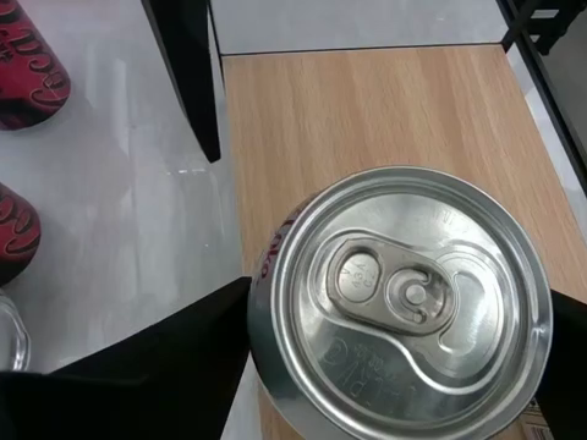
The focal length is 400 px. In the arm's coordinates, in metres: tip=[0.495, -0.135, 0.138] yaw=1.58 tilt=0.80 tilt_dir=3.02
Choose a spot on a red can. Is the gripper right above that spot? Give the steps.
Red can: at (7, 86)
Going straight down, the gripper lands at: (375, 292)
Error right in the image ≈ -0.190 m
Error up in the image ≈ 0.137 m
Image right, in the arm's axes = (cos(yaw), sin(yaw)) = (cos(1.58), sin(1.58)) = (-0.009, 1.000)
Image up, in the arm's axes = (-sin(yaw), cos(yaw)) = (-1.000, -0.009)
Move = error right * image right + error up * image up = -0.190 * (-0.009, 1.000) + 0.137 * (-1.000, -0.009) = (-0.135, -0.191) m
New position = tip + move = (0.495, -0.135) + (-0.135, -0.191) = (0.360, -0.326) m
Distance to move = sqrt((-0.135)^2 + (-0.191)^2) = 0.234 m
Lined up (within 0.02 m)? 0.234 >= 0.02, so no
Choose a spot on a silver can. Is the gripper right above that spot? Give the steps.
Silver can: at (401, 307)
Going straight down, the gripper lands at: (375, 292)
Error right in the image ≈ -0.001 m
Error up in the image ≈ -0.011 m
Image right, in the arm's axes = (cos(yaw), sin(yaw)) = (cos(1.58), sin(1.58)) = (-0.009, 1.000)
Image up, in the arm's axes = (-sin(yaw), cos(yaw)) = (-1.000, -0.009)
Move = error right * image right + error up * image up = -0.001 * (-0.009, 1.000) + (-0.011) * (-1.000, -0.009) = (0.011, -0.001) m
New position = tip + move = (0.495, -0.135) + (0.011, -0.001) = (0.506, -0.136) m
Distance to move = sqrt(0.011^2 + (-0.001)^2) = 0.011 m
Lined up (within 0.02 m)? 0.011 < 0.02, so yes
